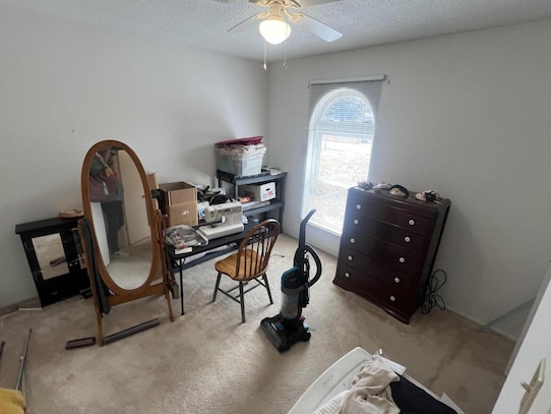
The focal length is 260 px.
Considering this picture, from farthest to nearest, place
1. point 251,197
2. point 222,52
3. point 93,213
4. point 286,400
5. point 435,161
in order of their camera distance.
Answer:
point 251,197, point 222,52, point 435,161, point 93,213, point 286,400

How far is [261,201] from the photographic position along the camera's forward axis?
3280mm

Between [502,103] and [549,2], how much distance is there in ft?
1.92

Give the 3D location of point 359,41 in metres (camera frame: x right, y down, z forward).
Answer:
(0.72, -1.44, 2.20)

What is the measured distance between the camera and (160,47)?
2.35m

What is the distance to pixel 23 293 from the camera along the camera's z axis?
220 centimetres

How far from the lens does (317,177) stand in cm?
314

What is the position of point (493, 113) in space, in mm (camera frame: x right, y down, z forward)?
(1566, -676, 1854)

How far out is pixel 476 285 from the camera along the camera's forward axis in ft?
7.03

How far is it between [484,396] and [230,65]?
3.55m

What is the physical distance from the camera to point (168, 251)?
201 cm

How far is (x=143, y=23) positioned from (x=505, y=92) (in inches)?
105

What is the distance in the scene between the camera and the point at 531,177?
1785 mm

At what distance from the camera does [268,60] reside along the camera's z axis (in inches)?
122

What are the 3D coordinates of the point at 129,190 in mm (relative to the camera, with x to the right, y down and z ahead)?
(-1155, -132, 2012)

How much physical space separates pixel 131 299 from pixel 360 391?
5.79 feet

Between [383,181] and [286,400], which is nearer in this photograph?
[286,400]

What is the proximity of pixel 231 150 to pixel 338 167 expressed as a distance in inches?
48.3

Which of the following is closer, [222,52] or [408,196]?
[408,196]

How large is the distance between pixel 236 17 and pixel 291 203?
7.24 ft

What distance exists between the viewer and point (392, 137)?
2.38m

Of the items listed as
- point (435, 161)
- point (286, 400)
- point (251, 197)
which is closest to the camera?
point (286, 400)
